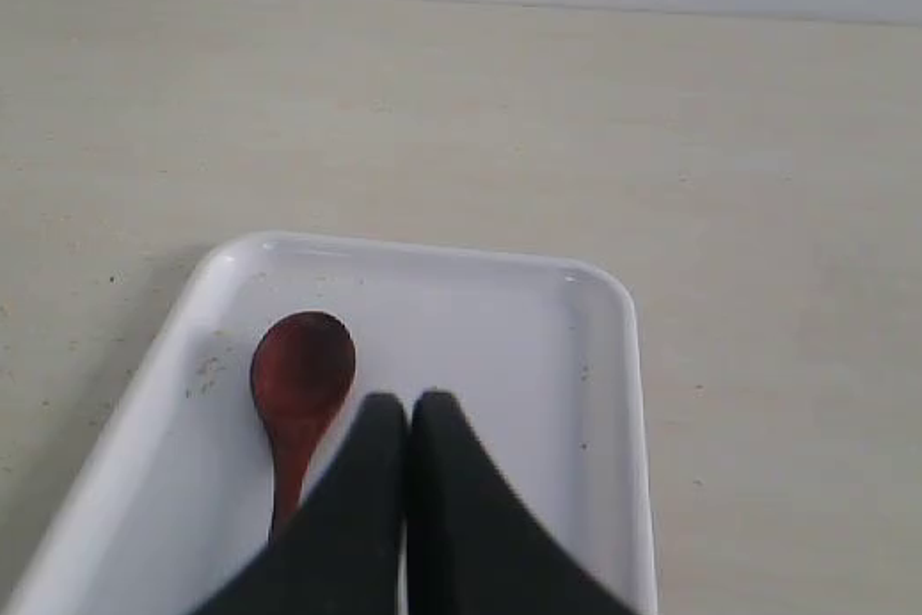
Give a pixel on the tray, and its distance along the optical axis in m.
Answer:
(565, 363), 0.38 metres
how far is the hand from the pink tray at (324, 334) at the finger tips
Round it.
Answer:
I don't see the pink tray anywhere in the frame.
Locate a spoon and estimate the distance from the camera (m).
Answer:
(299, 381), 0.35 metres
